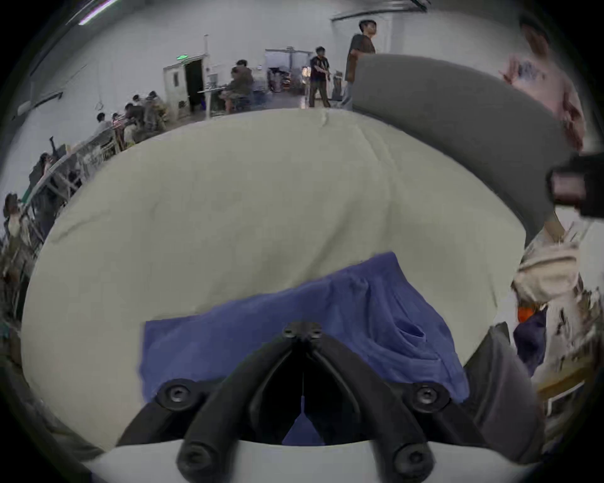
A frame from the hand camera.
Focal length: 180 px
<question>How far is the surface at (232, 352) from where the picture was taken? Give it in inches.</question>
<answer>5.2 in.</answer>
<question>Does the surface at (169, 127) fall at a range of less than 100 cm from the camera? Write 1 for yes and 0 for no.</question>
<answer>0</answer>
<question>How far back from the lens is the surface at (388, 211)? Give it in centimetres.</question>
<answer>28.0 cm.</answer>
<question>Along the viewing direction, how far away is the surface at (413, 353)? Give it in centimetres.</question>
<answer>12.9 cm.</answer>
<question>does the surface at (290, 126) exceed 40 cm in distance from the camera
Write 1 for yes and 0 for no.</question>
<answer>1</answer>
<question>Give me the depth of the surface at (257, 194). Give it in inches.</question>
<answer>11.7 in.</answer>
